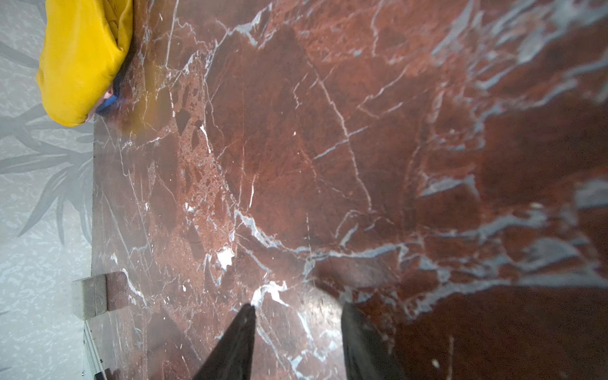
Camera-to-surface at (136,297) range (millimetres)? about 293 millimeters
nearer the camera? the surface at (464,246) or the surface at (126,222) the surface at (464,246)
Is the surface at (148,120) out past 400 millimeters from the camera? no
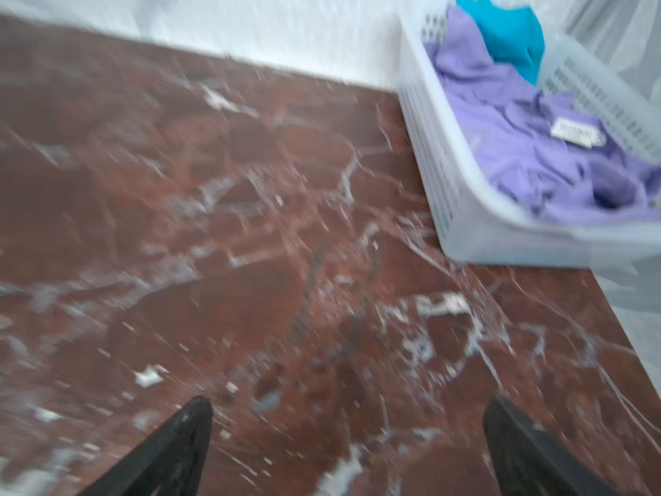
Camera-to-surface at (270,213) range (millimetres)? about 270 millimeters
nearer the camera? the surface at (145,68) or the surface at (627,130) the surface at (627,130)
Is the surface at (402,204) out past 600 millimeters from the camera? no
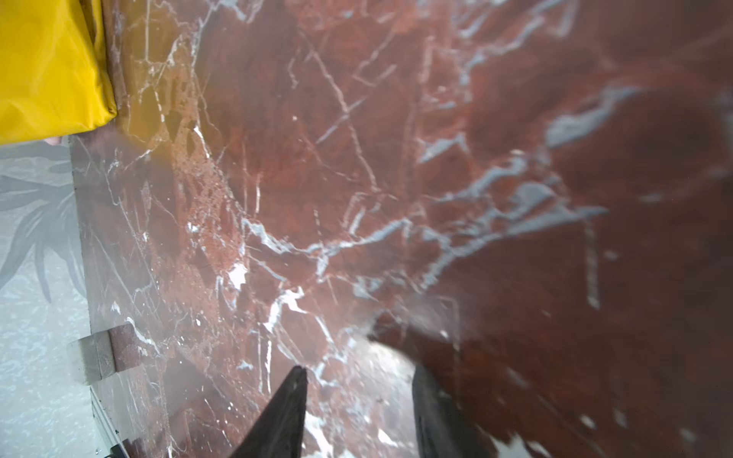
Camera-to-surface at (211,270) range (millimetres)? about 187 millimeters
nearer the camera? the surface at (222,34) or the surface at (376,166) the surface at (376,166)
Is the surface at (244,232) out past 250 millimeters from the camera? no
